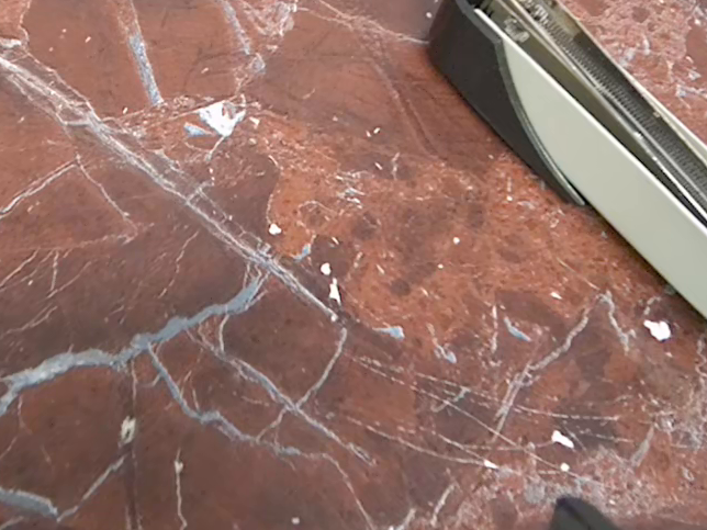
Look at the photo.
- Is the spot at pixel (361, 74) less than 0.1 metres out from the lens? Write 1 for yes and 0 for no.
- 0
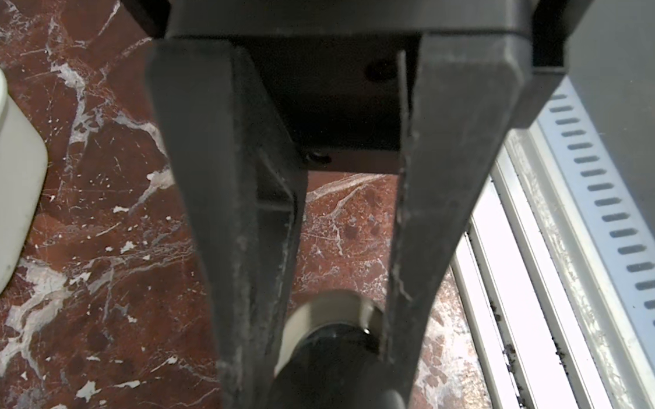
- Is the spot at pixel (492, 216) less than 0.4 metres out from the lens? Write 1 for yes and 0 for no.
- 1
